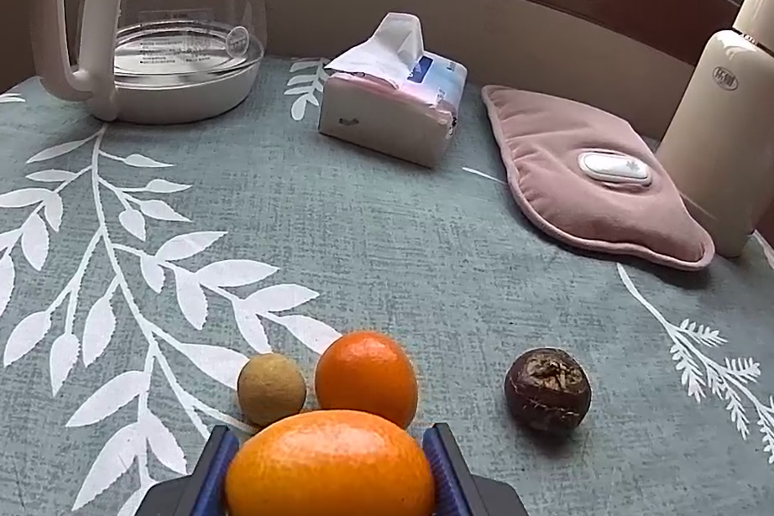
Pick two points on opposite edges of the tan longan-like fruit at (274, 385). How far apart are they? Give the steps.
True size ~ 2.6 cm
Edges: (237, 401), (303, 373)
Size in pixels = sqrt((303 - 237)**2 + (401 - 373)**2) = 72 px
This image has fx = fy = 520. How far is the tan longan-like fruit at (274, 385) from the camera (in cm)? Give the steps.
Depth = focal length * true size / size in pixels = 520 * 2.6 / 72 = 18.8 cm
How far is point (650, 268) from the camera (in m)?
0.304
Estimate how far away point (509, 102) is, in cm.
41.6
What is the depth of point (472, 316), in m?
0.249
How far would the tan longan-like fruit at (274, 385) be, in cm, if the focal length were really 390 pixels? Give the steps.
Depth = focal length * true size / size in pixels = 390 * 2.6 / 72 = 14.1 cm
